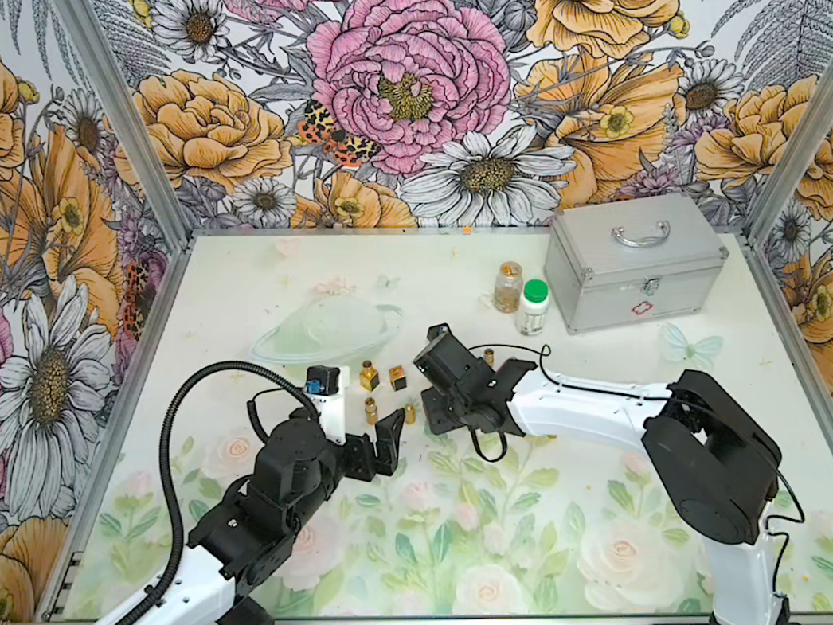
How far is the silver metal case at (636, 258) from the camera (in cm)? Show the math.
Actual span: about 21.7 cm
Endpoints: (626, 197), (645, 319)
Apparent span = sqrt((645 - 626)^2 + (319 - 197)^2) = 123 px
Focal length: about 610 px
Depth = focal length * actual span / apparent span = 610 * 21.7 / 123 = 107.6 cm
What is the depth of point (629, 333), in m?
1.08
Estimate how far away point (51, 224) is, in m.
0.87
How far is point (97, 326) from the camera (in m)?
0.99
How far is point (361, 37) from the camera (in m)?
0.96
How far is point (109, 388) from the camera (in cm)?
102.7
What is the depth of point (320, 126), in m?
1.09
